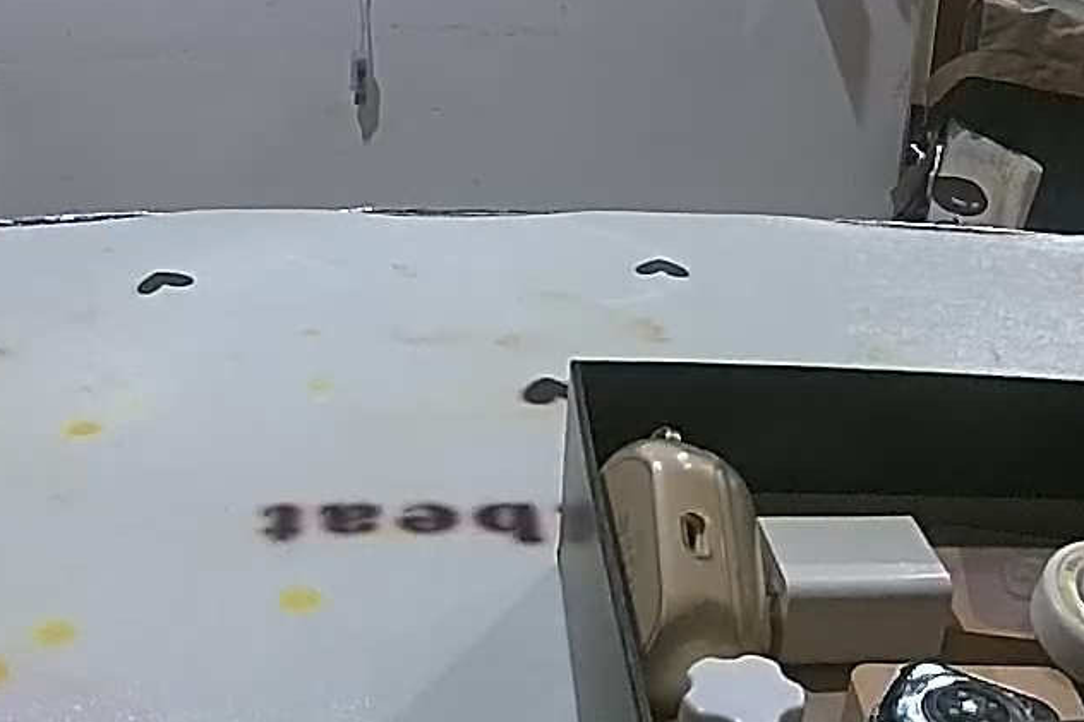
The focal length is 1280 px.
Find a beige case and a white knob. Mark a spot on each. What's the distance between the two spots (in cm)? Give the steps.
Beige case: at (683, 577), depth ≈ 31.6 cm
White knob: at (743, 691), depth ≈ 29.0 cm
Gap in the image plane ≈ 2.7 cm
Depth gap = 31.6 − 29.0 = 2.6 cm
Straight-line distance = √(gap in the image plane² + depth gap²) = √(2.7² + 2.6²) = 3.7 cm
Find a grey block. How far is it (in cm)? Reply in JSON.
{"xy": [846, 585], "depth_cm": 34.8}
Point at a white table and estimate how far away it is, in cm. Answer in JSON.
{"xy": [14, 594], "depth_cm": 37.5}
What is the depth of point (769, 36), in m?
1.246
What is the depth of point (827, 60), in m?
1.265
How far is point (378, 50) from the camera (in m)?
1.223
